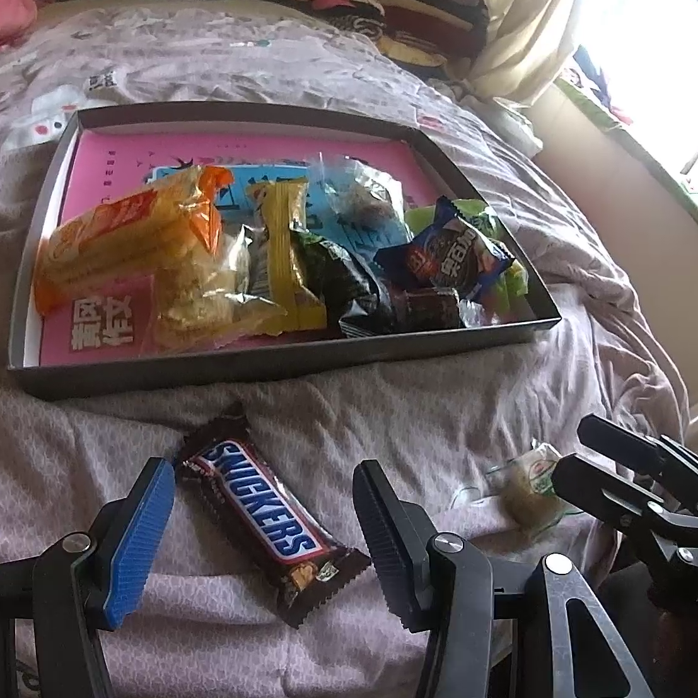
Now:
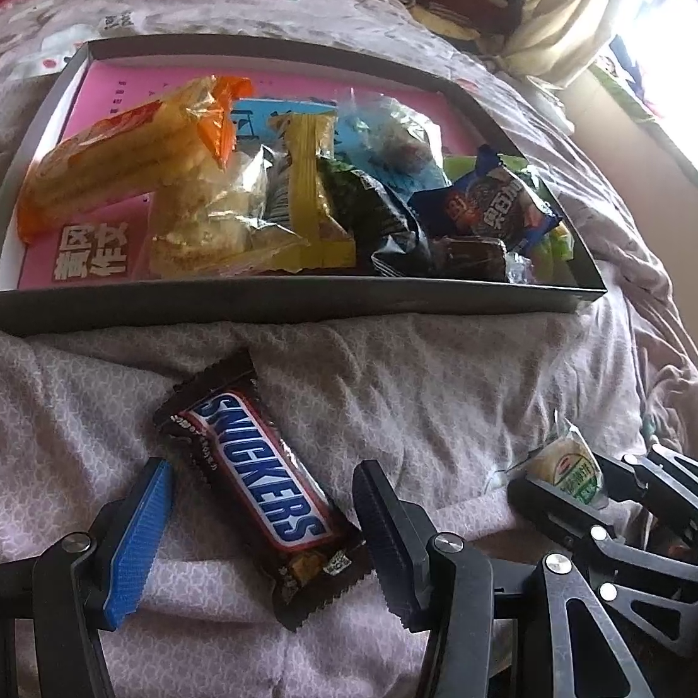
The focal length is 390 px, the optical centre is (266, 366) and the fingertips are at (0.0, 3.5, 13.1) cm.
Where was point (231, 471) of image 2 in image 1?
[236, 503]
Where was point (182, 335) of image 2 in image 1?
[186, 396]
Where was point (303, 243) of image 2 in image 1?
[282, 312]
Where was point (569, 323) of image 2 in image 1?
[525, 352]
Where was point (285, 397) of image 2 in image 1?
[274, 441]
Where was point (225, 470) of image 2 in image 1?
[231, 502]
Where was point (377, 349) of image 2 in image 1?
[349, 396]
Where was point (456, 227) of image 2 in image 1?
[417, 279]
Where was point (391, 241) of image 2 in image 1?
[355, 305]
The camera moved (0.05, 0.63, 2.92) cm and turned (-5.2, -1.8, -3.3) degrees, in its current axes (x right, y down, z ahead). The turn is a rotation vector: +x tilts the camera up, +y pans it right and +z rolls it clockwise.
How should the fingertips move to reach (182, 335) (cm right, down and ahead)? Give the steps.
Same point in image 1: (186, 396)
Lens distortion: small
With the camera's turn undone = (186, 396) rotated by (5.2, 1.8, 3.3) degrees = (198, 356)
Shift in y = 356 − 335 = 21 px
Pixels from centre = 356 − 366 = -10 px
Depth = (focal length × move down − pixels from centre × move ahead) / shift = (390 × 0.63 − (-10) × 2.92) / 21 = (245.7 − (-29.2)) / 21 = 274.9 / 21 = 13.1 cm
Right of the camera = (x − centre x) × depth / focal length = (182 − 266) × 13.1 / 390 = -2.8 cm
Down from the camera = (y − centre y) × depth / focal length = (335 − 366) × 13.1 / 390 = -1.0 cm
From the fingertips = (right, down, depth) − fingertips = (-2.8, -1.0, 13.1) − (0.0, 3.5, 13.1) = (-2.8, -4.5, 0.0) cm
Between the fingers? no
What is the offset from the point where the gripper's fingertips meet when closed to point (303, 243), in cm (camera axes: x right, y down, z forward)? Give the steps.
Same point in image 1: (282, 312)
Lens distortion: too large to triangulate
Estimated depth ≈ 13.8 cm
Right of the camera ≈ 1.4 cm
Down from the camera ≈ -4.5 cm
From the fingertips = (right, down, depth) − fingertips = (1.4, -4.5, 13.8) − (0.0, 3.5, 13.1) = (1.4, -8.0, 0.7) cm
Between the fingers? no
